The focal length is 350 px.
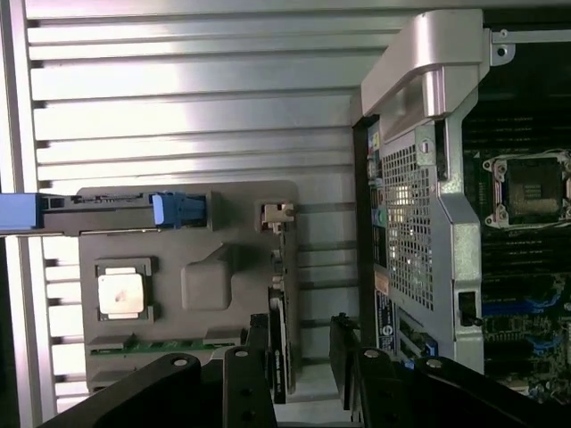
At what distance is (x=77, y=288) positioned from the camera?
14.06 inches

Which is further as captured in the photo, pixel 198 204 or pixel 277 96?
pixel 277 96

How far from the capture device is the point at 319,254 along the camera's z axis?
0.364 metres

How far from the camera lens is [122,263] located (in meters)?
0.338

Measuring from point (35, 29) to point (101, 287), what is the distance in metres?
0.267

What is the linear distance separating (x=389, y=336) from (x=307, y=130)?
224 millimetres

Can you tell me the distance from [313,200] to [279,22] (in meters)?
0.183

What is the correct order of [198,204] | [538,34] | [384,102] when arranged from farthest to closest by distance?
[198,204], [384,102], [538,34]

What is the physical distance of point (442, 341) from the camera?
21.2 centimetres

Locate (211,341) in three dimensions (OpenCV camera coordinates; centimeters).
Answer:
(-7.0, 11.8, 33.5)

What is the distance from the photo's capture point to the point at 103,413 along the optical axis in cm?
7.4

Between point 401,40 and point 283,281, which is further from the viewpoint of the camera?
point 283,281

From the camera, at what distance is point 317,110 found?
35.9 cm

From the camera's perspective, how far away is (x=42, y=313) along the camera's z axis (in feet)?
1.172

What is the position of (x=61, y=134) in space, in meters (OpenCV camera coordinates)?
(-0.227, -0.085, 0.353)

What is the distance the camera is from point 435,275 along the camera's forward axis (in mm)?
217

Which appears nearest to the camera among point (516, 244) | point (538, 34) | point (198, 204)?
point (538, 34)

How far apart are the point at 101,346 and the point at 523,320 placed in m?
0.417

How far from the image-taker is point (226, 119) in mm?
356

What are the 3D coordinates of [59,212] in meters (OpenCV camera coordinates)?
(-0.129, -0.003, 0.199)

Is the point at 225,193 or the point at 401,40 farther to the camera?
the point at 225,193

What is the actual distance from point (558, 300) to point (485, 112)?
0.204m

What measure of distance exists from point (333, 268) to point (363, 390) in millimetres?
282
